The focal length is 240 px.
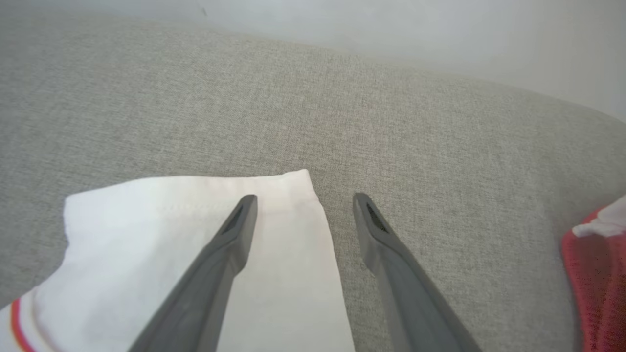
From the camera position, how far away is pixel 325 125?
134mm

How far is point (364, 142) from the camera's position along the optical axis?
13.1 centimetres

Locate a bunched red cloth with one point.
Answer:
(593,274)

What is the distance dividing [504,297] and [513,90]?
0.144 m

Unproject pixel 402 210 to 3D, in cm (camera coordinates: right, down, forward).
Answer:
(4.4, 0.8, 11.6)

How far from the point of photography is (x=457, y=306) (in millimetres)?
100

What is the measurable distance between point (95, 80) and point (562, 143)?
0.951ft

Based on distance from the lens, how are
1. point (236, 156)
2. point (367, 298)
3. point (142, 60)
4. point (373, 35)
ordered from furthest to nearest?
point (373, 35), point (142, 60), point (236, 156), point (367, 298)

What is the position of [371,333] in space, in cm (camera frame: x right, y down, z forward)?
(2.4, 5.6, 9.5)

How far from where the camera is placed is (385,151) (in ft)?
0.423

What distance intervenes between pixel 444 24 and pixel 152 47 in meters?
0.329

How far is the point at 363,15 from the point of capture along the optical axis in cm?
30.4

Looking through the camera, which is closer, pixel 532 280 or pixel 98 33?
pixel 532 280

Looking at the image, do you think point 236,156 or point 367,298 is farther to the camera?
point 236,156

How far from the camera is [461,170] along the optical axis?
127 millimetres

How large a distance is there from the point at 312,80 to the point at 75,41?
17.1 centimetres

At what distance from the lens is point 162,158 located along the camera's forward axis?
0.120 metres

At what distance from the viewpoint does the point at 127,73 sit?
0.474 feet
